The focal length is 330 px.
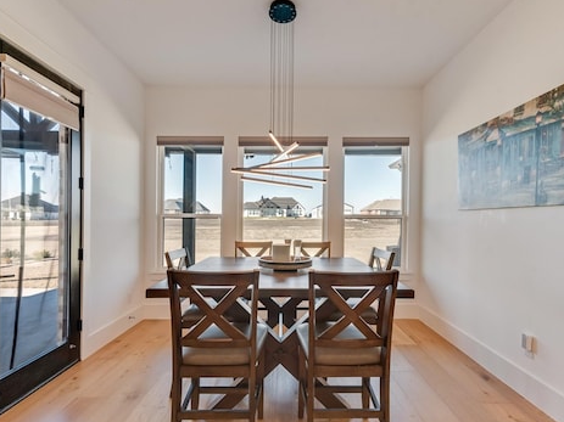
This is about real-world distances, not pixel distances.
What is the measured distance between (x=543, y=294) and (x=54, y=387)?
11.2 feet

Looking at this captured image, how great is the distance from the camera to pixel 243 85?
404cm

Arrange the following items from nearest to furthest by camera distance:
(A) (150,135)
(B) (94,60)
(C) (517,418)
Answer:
(C) (517,418) < (B) (94,60) < (A) (150,135)

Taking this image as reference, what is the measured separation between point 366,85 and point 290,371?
332 cm

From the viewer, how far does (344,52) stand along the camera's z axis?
3.27 m

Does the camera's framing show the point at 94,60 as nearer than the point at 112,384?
No

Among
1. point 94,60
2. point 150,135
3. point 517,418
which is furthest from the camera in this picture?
point 150,135

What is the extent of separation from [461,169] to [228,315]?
2482 mm

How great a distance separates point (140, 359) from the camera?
282 centimetres

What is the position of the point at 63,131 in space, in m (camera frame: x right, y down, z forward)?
(-1.74, -0.62, 2.70)

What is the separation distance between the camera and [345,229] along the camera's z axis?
4.17 metres

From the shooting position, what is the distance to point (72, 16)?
2.76 metres

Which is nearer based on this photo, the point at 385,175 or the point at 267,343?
the point at 267,343

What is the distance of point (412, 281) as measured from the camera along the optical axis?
4028mm

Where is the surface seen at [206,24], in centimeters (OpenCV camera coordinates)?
(-63, -154, 285)

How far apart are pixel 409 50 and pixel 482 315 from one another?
250cm

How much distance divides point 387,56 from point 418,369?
114 inches

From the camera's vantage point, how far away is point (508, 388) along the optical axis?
91.8 inches

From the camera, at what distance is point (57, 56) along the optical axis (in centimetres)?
256

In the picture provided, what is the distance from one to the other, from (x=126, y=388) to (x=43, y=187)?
1.58 metres

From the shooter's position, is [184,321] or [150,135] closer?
[184,321]

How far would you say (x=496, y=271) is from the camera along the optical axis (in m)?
2.60

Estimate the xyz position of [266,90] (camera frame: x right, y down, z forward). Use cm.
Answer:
(-19, -145, 410)
